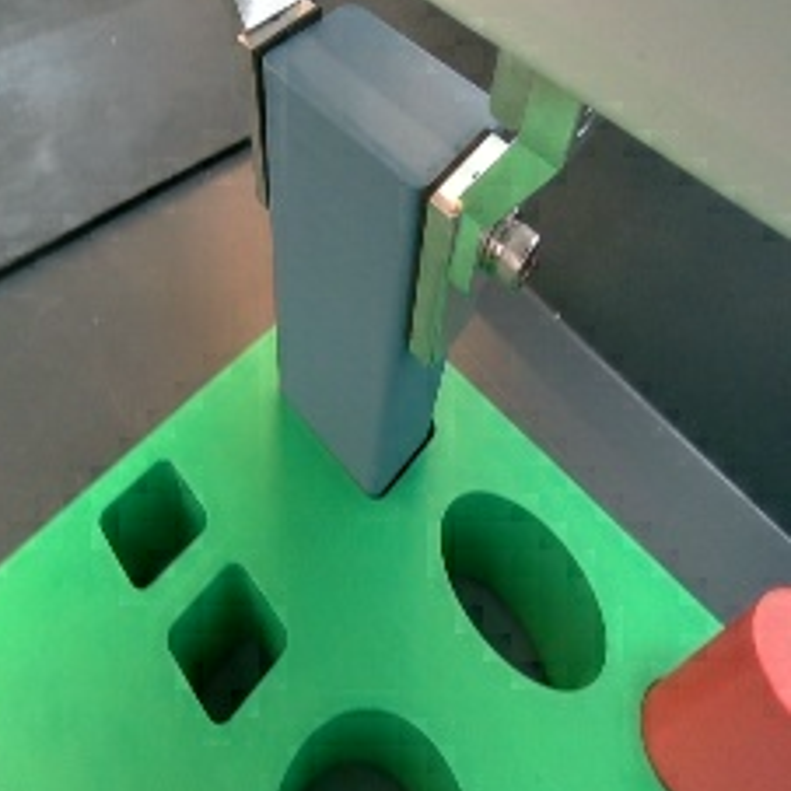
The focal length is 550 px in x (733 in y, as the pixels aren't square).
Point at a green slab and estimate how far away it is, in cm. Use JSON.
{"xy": [71, 673], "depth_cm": 15.2}
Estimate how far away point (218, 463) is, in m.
0.187
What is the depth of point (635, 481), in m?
0.247
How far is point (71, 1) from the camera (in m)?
0.310
